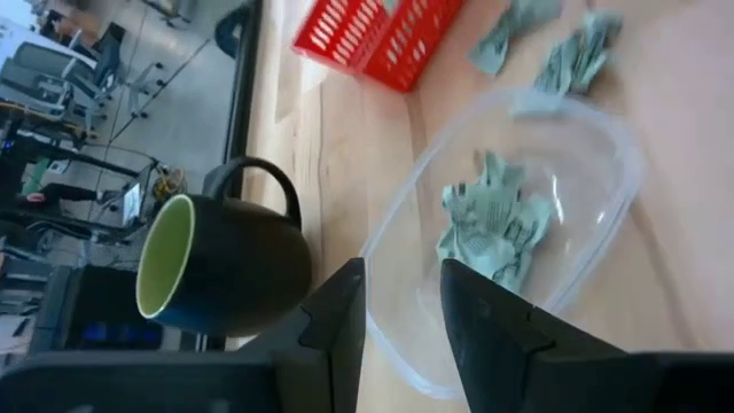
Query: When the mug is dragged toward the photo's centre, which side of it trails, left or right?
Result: left
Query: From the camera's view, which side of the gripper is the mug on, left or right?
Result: left
